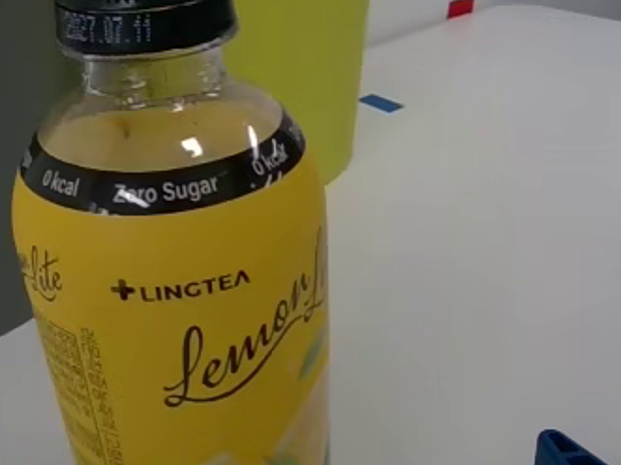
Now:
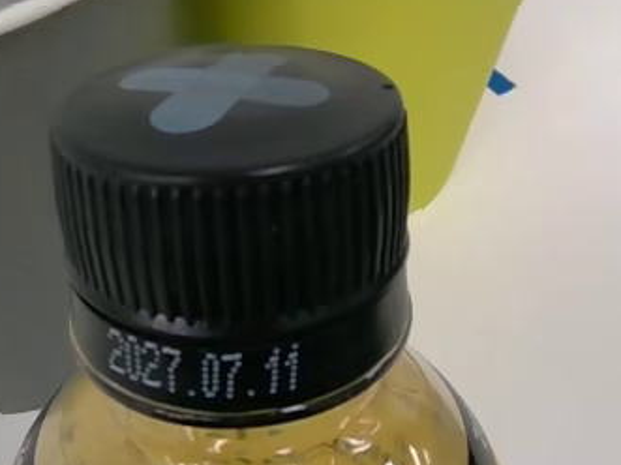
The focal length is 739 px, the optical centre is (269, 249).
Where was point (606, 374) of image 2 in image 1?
[511, 273]
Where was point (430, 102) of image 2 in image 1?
[300, 49]
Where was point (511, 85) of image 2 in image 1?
[397, 107]
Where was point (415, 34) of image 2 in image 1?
out of view
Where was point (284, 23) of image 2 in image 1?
out of view
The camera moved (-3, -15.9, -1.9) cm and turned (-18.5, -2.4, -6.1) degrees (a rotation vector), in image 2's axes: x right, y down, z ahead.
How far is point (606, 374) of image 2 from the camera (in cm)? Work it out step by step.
Match in image 1: (511, 273)
Lens distortion: small
With the camera's turn undone = (511, 273) rotated by (18.5, 2.4, 6.1) degrees = (565, 57)
Parallax in y = 57 - 374 = -317 px
Pixels from centre = 57 - 249 = -192 px
Depth = (focal length * move down - pixels from centre * move ahead) / parallax = (739 * (-15.9) - (-192) * (-1.9)) / (-317) = (-11750.1 - 364.8) / (-317) = -12114.9 / (-317) = 38.2 cm
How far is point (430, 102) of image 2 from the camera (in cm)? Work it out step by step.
Match in image 1: (300, 49)
Lens distortion: small
With the camera's turn undone = (300, 49) rotated by (18.5, 2.4, 6.1) degrees = (377, -236)
Parallax in y = -236 - 102 = -338 px
Pixels from centre = -236 - 249 = -485 px
Depth = (focal length * move down - pixels from centre * move ahead) / parallax = (739 * (-15.9) - (-485) * (-1.9)) / (-338) = (-11750.1 - 921.5) / (-338) = -12671.6 / (-338) = 37.5 cm
